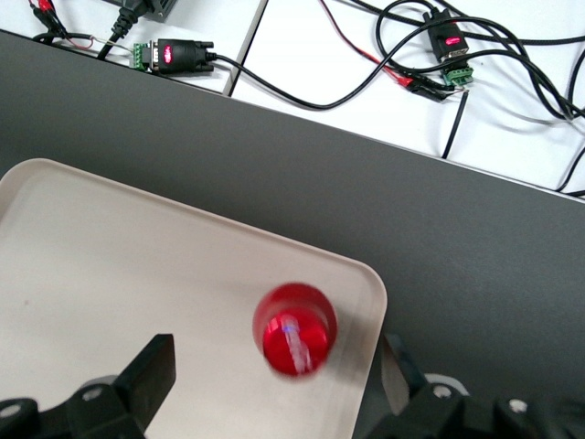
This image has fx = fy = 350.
Hey, which is nearer the camera, pixel (398, 333) or the bottle at (294, 329)? Answer: the bottle at (294, 329)
Camera distance of pixel (103, 421)? Answer: 3.1 inches
Is it more than 30 inches from the camera to pixel (547, 112)? Answer yes or no. Answer: no
Q: distance between the bottle at (294, 329) and pixel (378, 55)? Answer: 13.7 inches
Distance of pixel (378, 55) from camera < 37 inches? Answer yes or no. Answer: yes
